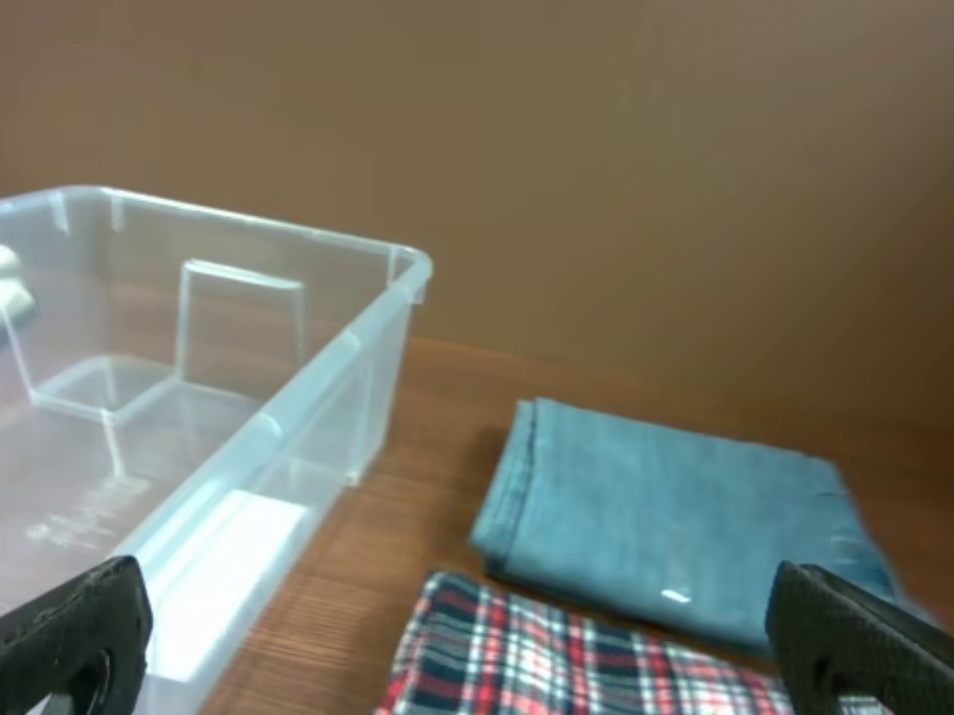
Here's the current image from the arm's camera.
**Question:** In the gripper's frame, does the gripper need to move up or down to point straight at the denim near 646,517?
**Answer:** down

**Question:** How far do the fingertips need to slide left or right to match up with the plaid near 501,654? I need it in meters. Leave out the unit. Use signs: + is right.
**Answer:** +0.010

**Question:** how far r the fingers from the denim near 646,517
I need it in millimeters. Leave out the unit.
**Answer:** 301

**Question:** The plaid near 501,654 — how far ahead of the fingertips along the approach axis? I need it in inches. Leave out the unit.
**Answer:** 4.7

